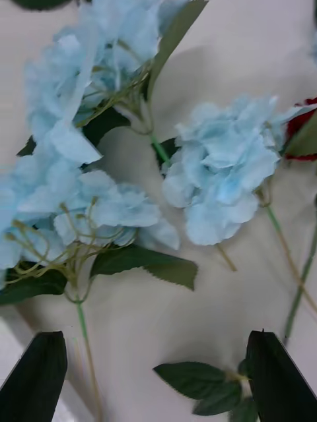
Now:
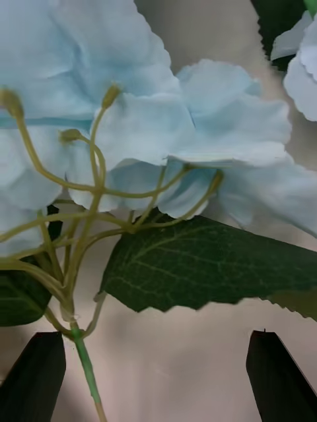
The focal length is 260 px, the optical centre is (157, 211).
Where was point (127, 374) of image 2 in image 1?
[96, 332]
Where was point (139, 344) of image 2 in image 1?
[103, 313]
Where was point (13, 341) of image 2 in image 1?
[29, 321]
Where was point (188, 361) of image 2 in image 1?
[129, 320]
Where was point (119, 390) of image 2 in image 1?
[92, 342]
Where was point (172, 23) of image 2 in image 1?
[115, 154]
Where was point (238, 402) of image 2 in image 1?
[156, 339]
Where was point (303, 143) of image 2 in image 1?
[176, 207]
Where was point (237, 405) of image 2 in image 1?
[156, 341]
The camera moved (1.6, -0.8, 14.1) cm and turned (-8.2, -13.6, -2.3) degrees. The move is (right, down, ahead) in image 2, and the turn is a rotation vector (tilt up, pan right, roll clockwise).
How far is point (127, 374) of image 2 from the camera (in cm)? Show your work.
In image 1: (96, 332)
Lens distortion: small
Corrected for the turn = (96, 332) rotated by (8.2, 13.6, 2.3) degrees = (157, 285)
Disparity in y = 285 − 374 = -89 px
Pixels from centre = 285 − 211 = 74 px
Depth = (focal length × move down − pixels from centre × move ahead) ÷ disparity = (260 × (-0.8) − 74 × 14.1) ÷ (-89) = (-208 − 1043.4) ÷ (-89) = -1251.4 ÷ (-89) = 14.1 cm
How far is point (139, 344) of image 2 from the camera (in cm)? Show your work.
In image 1: (103, 313)
Lens distortion: small
Corrected for the turn = (103, 313) rotated by (8.2, 13.6, 2.3) degrees = (163, 269)
Disparity in y = 269 − 344 = -75 px
Pixels from centre = 269 − 211 = 58 px
Depth = (focal length × move down − pixels from centre × move ahead) ÷ disparity = (260 × (-0.8) − 58 × 14.1) ÷ (-75) = (-208 − 817.8) ÷ (-75) = -1025.8 ÷ (-75) = 13.7 cm
